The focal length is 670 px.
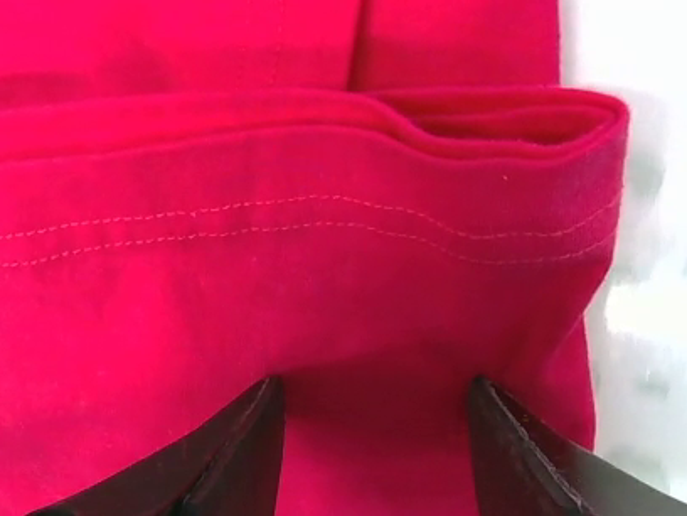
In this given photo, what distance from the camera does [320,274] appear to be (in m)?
0.139

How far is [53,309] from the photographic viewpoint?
6.10 inches

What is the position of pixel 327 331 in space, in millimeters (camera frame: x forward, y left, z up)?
(142, 3, -16)

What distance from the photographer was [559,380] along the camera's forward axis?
0.450 feet

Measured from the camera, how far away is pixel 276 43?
135 millimetres

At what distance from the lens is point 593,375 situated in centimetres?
14.2

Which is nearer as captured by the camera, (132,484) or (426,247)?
(132,484)

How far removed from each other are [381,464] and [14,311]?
0.304 ft

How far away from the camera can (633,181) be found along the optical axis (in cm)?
13.1

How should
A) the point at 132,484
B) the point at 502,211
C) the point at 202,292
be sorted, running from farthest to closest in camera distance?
the point at 202,292 → the point at 502,211 → the point at 132,484

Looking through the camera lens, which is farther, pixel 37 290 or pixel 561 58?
pixel 37 290

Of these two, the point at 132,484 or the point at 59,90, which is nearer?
the point at 132,484

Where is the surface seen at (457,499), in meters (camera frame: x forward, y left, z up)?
(0.149, -0.027, -0.056)

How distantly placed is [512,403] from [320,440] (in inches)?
1.94

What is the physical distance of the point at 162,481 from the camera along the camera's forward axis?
87mm

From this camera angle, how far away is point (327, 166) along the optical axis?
0.131 m

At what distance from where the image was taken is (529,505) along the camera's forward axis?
0.088 metres

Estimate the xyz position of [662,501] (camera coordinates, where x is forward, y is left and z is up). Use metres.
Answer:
(0.077, -0.039, -0.030)

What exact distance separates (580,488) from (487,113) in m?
0.072

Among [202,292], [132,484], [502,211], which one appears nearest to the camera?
[132,484]

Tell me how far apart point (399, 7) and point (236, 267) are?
0.061 m

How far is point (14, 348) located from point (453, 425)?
0.345 ft

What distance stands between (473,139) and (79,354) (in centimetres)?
10.2
